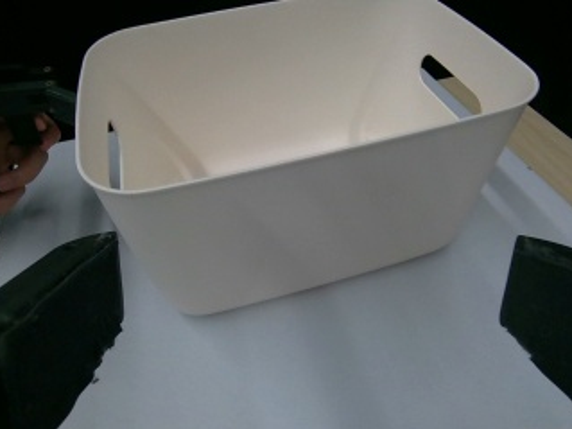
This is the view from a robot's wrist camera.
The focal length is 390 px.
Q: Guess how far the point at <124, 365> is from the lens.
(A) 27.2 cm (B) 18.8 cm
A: A
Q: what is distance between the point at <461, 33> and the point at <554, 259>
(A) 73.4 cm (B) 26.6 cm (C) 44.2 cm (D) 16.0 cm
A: B
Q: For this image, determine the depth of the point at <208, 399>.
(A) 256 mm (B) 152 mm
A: A
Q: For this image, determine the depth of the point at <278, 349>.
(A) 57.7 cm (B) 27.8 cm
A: B
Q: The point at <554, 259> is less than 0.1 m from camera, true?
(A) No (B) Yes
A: B
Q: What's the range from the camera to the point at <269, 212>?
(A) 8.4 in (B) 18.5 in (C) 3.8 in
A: A
